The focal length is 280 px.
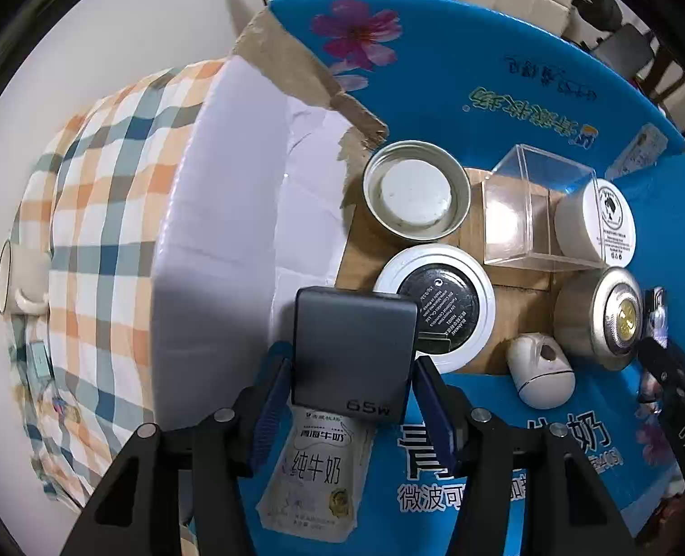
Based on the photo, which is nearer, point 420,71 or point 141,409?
point 420,71

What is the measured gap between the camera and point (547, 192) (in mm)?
169

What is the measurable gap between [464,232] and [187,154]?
0.168 meters

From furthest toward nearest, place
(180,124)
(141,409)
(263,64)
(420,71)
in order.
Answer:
1. (180,124)
2. (141,409)
3. (420,71)
4. (263,64)

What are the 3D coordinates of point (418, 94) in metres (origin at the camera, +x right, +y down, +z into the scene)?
(0.045, -0.112, 0.137)

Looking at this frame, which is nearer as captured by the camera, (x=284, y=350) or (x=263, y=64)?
(x=263, y=64)

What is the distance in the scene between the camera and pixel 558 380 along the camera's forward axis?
121 millimetres

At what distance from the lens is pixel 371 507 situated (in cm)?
8.5

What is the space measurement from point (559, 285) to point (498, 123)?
0.127 m

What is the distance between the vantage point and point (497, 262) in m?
0.155

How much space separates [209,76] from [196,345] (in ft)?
0.939

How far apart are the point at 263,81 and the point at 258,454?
0.495ft

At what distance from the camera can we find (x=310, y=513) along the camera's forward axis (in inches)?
3.16

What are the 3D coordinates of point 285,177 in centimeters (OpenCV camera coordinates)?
(-3.1, -5.4, 14.0)

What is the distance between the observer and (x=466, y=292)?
0.469 feet

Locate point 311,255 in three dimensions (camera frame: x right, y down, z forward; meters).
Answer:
(-0.018, -0.013, 0.161)

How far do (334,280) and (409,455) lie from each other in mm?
111

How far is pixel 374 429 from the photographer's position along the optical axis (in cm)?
12.4

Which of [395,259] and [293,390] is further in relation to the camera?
[395,259]

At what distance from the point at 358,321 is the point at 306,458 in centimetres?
6.9

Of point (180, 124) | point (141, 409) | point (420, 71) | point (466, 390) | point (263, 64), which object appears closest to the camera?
point (263, 64)

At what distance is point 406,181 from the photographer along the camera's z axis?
153 millimetres

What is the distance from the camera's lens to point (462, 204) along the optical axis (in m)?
0.148
